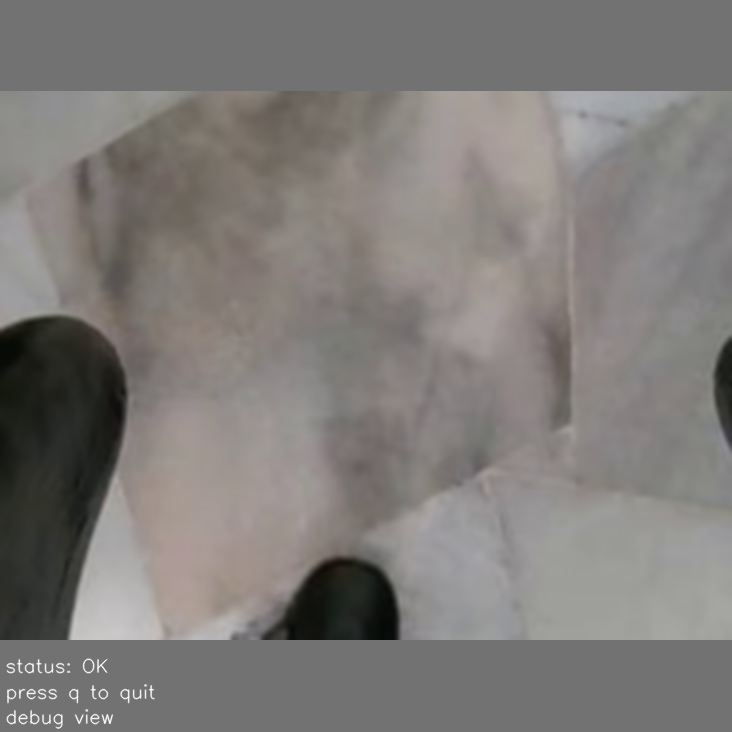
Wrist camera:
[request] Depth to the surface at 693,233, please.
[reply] 624 millimetres
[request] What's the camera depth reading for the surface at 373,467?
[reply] 616 millimetres
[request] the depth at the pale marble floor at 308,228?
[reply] 618 millimetres
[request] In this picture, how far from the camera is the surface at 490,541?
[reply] 615 millimetres
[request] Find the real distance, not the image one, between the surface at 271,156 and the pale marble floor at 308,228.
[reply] 51 millimetres
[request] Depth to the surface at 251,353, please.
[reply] 615 millimetres
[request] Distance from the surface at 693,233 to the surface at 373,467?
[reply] 238 millimetres
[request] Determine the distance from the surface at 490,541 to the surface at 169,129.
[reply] 322 millimetres
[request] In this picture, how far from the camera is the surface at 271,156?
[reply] 619 millimetres
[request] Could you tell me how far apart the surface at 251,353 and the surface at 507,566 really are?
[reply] 202 millimetres
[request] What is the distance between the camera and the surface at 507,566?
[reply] 615 millimetres
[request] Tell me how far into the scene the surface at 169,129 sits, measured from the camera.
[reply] 617 millimetres
